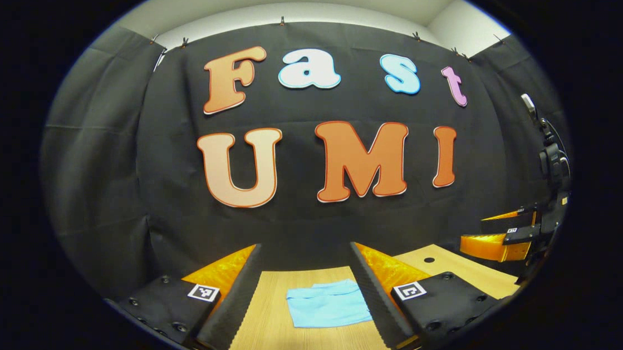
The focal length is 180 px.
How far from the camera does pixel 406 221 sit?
2.179ft

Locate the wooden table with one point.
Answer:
(266,328)

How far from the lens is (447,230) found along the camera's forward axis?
67.3 centimetres

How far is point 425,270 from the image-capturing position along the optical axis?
0.538 m

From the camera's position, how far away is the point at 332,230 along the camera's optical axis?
669 mm

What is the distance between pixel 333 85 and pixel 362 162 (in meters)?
0.338

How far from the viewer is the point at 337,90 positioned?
0.581 meters

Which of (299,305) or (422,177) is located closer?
(299,305)

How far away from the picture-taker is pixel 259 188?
0.618 m

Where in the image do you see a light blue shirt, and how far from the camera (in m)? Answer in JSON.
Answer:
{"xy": [328, 303], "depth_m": 0.460}

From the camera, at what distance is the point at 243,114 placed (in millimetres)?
592

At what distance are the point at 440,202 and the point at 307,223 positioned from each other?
614mm

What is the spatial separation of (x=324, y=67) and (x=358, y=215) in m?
0.662

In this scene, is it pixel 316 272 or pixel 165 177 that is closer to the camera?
pixel 165 177

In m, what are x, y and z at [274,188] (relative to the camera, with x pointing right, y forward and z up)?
(-0.133, 0.623, -0.054)

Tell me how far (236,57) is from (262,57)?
11.8 centimetres

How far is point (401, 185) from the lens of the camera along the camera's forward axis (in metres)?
0.632

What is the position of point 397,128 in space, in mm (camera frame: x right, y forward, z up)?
(332, 604, 198)
